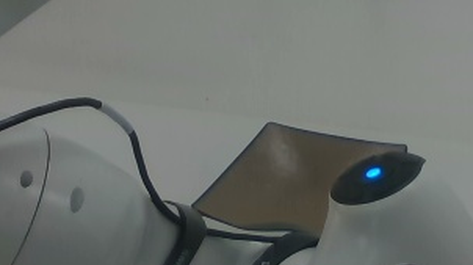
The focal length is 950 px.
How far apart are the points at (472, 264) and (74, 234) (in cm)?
29.8
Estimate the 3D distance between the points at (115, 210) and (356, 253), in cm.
18.5
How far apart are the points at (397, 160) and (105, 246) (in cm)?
23.3
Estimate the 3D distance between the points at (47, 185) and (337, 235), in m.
0.221
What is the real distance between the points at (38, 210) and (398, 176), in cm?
25.5
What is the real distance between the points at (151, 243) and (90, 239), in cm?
14.3
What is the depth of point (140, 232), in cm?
57.0
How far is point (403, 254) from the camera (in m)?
0.652
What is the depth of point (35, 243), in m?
0.517
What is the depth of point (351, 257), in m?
0.648
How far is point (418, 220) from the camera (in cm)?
64.9
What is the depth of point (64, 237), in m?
0.524
